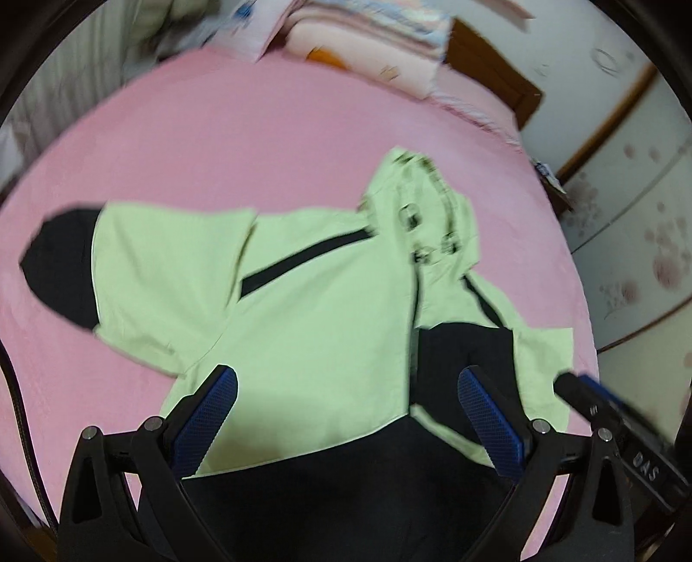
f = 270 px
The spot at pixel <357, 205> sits 42.4 centimeters from the camera.
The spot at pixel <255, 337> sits 26.5 centimeters from the camera.
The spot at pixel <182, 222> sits 30.2 centimeters from the camera.
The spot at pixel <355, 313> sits 31.7 centimeters from the camera.
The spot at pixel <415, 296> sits 36.8 centimeters from the camera.
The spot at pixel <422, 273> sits 39.3 centimeters from the camera.
